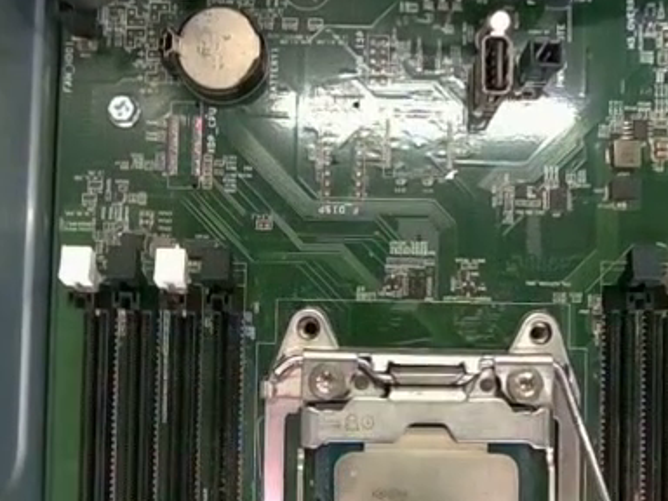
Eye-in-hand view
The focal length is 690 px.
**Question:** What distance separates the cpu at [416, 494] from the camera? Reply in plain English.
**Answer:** The distance between the lens and the cpu at [416, 494] is 0.154 meters.

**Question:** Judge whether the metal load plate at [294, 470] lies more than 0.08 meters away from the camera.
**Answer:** yes

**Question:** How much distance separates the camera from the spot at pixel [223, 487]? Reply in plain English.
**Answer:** The spot at pixel [223, 487] has a depth from the camera of 0.161 meters.

